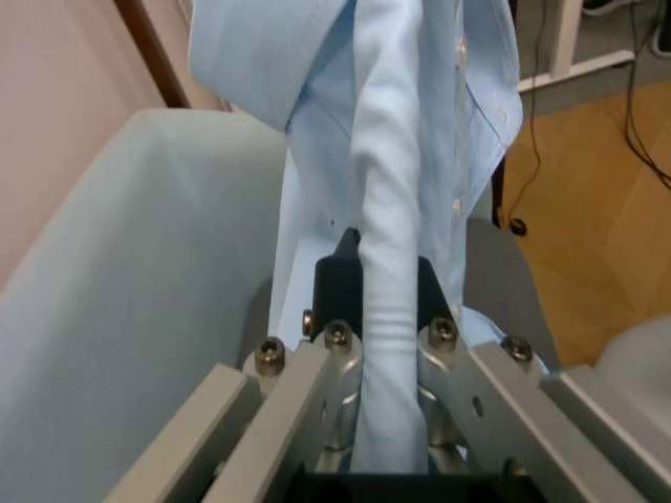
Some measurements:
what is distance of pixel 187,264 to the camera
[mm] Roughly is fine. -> approx. 659 millimeters
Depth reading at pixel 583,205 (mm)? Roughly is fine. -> approx. 1120 millimeters
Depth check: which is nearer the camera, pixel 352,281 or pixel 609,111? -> pixel 352,281
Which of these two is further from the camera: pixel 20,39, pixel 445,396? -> pixel 20,39
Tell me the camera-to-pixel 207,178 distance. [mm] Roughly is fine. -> approx. 683 millimeters
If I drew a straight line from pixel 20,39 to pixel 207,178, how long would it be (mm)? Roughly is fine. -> approx. 330 millimeters
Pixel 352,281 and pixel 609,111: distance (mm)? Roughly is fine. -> approx. 1650 millimeters
